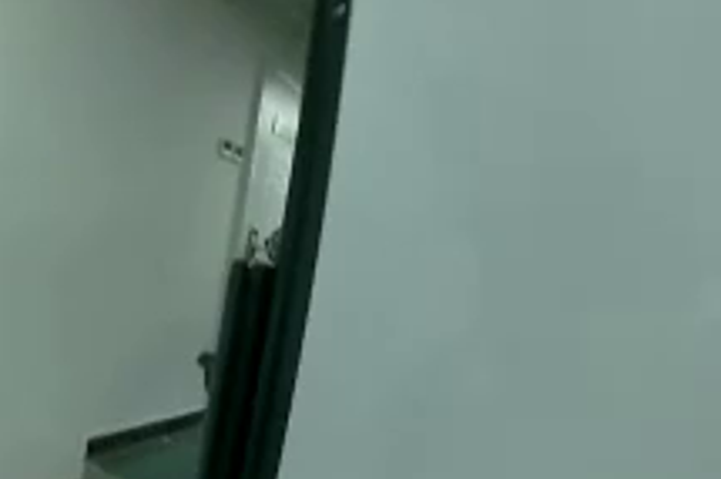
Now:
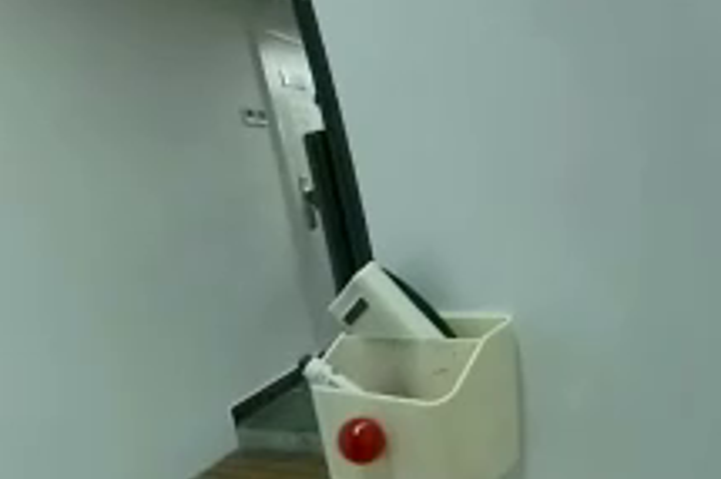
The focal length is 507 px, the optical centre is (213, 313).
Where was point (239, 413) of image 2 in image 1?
[95, 446]
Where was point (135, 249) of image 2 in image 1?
[49, 243]
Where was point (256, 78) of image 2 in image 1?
[249, 112]
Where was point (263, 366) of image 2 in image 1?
[141, 409]
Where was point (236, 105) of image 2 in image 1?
[218, 133]
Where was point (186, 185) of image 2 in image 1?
[131, 196]
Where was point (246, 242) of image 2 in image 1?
[172, 277]
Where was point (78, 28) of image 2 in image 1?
out of view
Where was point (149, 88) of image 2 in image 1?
[134, 80]
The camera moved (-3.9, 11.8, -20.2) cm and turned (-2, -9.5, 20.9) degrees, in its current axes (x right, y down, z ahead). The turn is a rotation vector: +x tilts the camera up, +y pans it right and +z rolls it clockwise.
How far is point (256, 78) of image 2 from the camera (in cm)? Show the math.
Match in image 1: (249, 112)
Lens distortion: too large to triangulate
Depth by eye ≈ 277.0 cm
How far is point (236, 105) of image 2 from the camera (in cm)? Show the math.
Match in image 1: (218, 133)
Lens distortion: too large to triangulate
Depth by eye ≈ 258.9 cm
